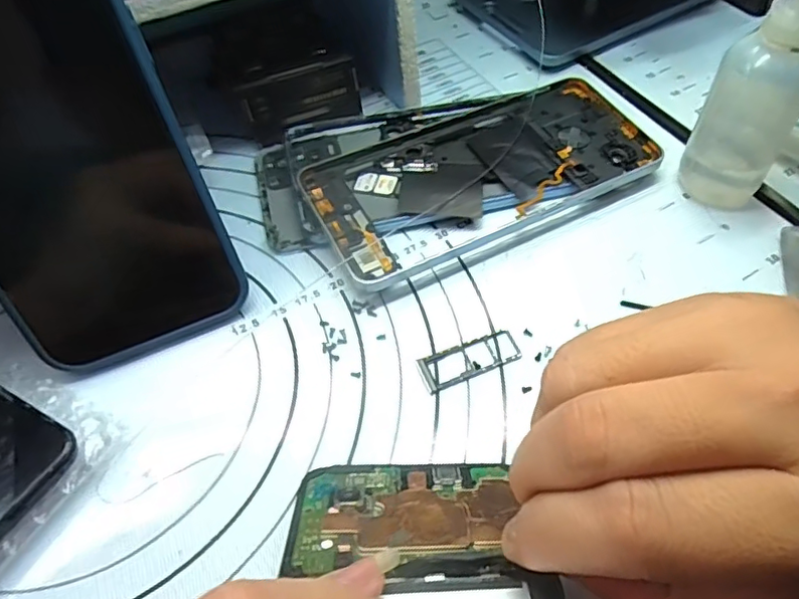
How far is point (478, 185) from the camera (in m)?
0.274
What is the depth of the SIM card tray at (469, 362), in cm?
22.4
